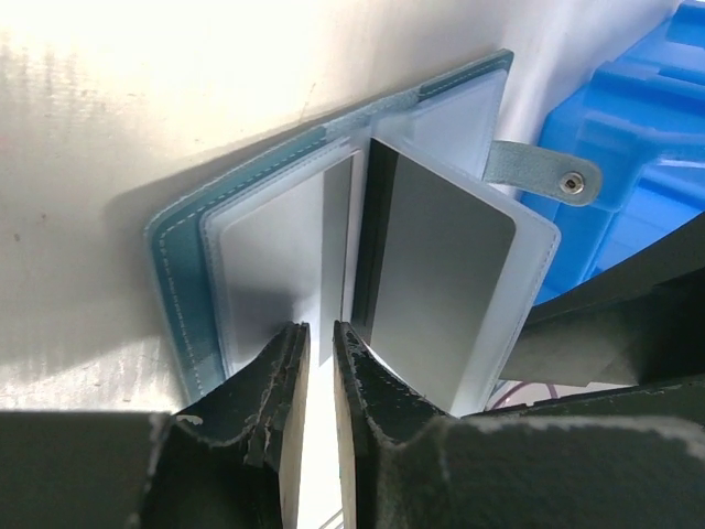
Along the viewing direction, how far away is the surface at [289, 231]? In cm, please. Its depth is about 13 centimeters.
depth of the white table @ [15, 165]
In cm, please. The white table @ [15, 165] sits about 8 centimeters away.
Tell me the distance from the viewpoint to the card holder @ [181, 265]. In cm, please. The card holder @ [181, 265] sits about 11 centimeters away.
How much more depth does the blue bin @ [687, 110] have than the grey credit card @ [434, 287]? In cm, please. 12 centimeters more distance.
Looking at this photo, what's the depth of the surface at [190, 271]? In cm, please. Somewhere near 11 centimeters.
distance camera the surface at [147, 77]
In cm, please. 9 centimeters from the camera.
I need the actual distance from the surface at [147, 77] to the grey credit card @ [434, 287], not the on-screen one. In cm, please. About 9 centimeters apart.
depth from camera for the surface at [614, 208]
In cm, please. 25 centimeters from the camera.
